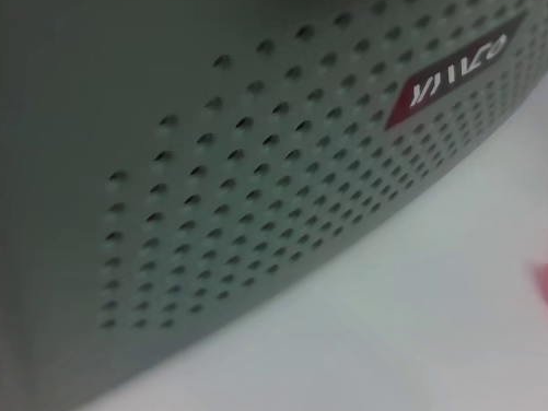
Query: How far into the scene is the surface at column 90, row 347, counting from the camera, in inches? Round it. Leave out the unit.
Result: 7
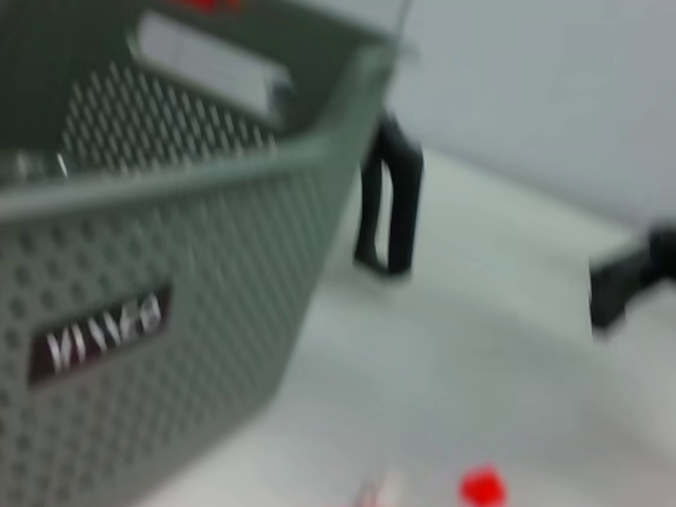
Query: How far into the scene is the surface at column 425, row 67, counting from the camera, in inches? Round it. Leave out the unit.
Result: 39
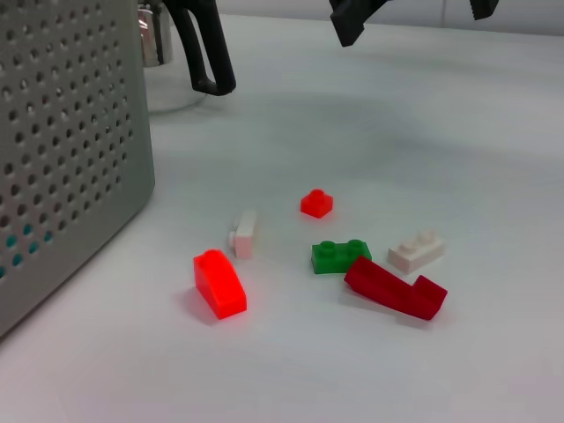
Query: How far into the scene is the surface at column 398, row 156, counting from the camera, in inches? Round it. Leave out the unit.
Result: 17
